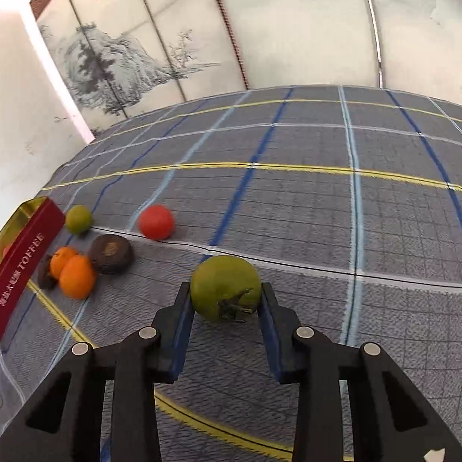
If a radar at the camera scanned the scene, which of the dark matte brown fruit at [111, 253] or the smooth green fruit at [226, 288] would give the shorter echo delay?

The smooth green fruit.

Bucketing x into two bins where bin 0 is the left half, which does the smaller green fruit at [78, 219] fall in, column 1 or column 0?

Column 0.

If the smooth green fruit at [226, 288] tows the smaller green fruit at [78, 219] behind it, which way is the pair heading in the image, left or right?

Right.

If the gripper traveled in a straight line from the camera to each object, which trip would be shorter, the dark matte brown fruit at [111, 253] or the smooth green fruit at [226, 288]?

The smooth green fruit.

